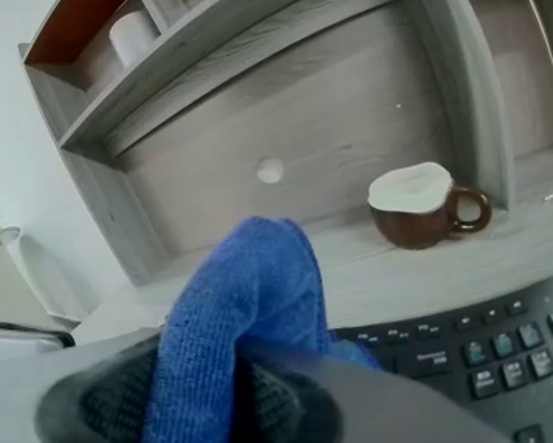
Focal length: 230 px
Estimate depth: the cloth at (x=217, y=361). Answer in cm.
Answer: I'd say 7.5 cm.
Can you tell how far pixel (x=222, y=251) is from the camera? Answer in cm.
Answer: The camera is 9.7 cm from pixel (x=222, y=251).
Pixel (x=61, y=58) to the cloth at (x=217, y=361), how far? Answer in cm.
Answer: It's about 63.4 cm.
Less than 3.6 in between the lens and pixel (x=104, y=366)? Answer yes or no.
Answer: yes
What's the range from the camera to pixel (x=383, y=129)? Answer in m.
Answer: It's 0.360 m away.
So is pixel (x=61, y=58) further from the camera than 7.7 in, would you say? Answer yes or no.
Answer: yes
